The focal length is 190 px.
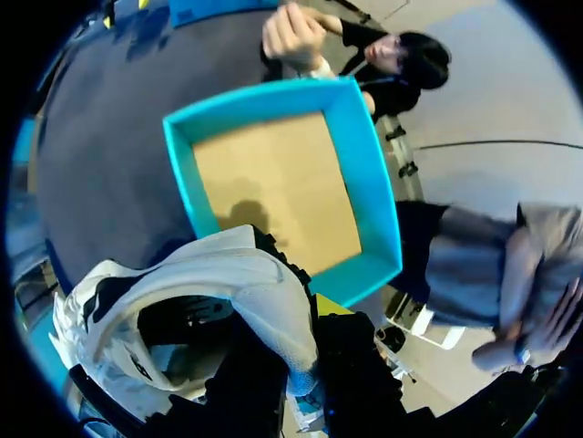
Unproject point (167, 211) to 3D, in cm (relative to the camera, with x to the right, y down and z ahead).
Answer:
(-27.1, -2.6, 30.8)

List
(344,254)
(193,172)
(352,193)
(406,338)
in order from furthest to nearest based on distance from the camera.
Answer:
(406,338) → (344,254) → (352,193) → (193,172)

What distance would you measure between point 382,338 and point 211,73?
1.847 metres

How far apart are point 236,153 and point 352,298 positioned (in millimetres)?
343

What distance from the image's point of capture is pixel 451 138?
0.922m

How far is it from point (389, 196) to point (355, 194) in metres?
0.104

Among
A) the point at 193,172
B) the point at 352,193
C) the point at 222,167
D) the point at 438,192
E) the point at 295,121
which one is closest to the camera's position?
the point at 193,172

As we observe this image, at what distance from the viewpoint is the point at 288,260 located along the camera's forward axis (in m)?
0.406

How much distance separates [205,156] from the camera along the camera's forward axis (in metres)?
0.315

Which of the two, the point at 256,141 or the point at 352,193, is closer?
the point at 256,141

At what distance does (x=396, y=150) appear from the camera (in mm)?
1421

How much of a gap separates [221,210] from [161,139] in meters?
0.204

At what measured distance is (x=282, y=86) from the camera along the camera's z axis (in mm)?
218

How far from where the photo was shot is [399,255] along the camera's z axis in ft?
1.094

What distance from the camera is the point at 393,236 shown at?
33.1cm

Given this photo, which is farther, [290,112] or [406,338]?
[406,338]

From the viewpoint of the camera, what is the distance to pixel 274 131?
35.1 cm

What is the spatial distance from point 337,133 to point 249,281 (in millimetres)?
364

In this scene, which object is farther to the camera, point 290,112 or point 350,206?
point 350,206

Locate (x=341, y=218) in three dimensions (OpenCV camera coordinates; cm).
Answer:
(8.3, -1.3, 43.0)

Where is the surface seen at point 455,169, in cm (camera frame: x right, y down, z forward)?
(108.6, -39.4, 101.7)

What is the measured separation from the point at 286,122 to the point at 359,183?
195 millimetres

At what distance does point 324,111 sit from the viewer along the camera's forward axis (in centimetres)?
36.6
